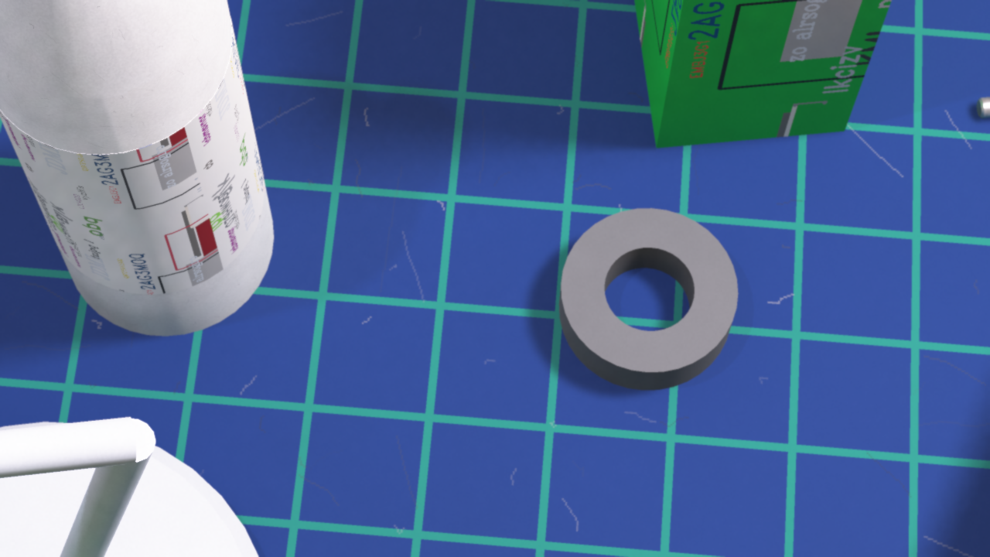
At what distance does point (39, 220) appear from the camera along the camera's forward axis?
2.609 feet

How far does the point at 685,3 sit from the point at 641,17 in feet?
0.35

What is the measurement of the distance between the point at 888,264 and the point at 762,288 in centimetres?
4.8

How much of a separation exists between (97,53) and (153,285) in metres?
0.15

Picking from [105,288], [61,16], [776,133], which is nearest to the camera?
[61,16]

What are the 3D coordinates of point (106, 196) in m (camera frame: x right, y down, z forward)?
(-0.120, -0.025, 0.667)

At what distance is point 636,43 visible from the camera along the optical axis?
0.83 m

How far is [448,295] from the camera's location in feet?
2.58

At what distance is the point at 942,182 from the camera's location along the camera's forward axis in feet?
2.64

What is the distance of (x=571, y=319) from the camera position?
0.76 metres

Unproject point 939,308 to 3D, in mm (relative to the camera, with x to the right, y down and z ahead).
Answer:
(161, 11, 786)

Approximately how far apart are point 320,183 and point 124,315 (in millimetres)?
90

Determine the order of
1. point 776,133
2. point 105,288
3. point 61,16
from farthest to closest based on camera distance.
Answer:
1. point 776,133
2. point 105,288
3. point 61,16

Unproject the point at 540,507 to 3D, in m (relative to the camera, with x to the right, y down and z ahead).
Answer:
(0.016, 0.080, 0.756)

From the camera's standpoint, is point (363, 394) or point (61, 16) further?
point (363, 394)

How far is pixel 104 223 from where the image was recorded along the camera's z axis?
0.69m

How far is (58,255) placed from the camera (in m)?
0.79

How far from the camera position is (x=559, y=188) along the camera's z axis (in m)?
0.80

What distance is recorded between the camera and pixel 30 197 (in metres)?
0.80

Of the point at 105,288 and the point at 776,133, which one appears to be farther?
the point at 776,133

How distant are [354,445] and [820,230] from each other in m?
0.19

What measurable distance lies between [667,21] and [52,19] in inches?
9.47
